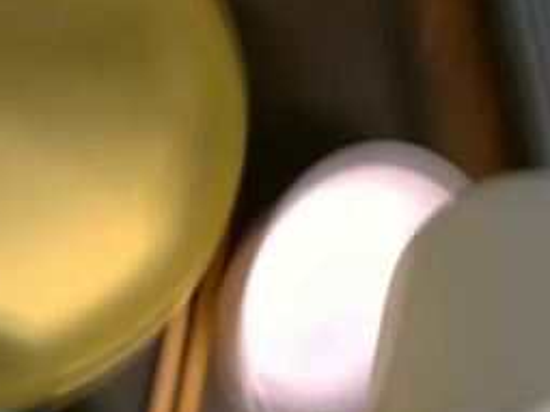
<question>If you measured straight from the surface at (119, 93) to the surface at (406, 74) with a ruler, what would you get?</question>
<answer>13.9 centimeters or so.</answer>
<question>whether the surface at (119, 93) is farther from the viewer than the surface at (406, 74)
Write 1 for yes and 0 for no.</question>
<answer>0</answer>
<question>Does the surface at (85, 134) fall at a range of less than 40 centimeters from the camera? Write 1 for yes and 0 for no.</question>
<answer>1</answer>
